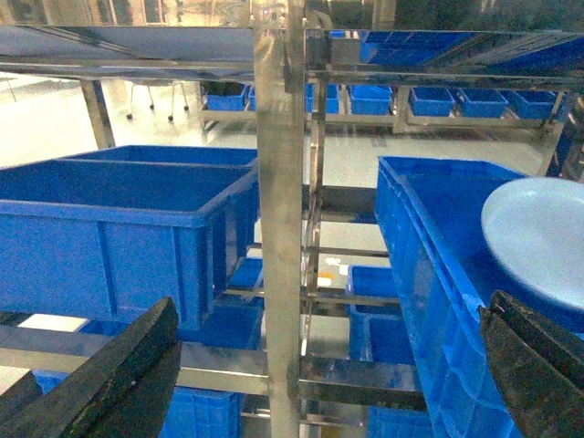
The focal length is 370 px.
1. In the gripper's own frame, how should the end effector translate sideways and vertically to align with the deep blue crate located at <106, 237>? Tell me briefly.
Move 9.9 inches left and 7.0 inches down.
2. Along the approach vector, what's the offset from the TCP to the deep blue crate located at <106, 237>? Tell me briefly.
12.7 inches.
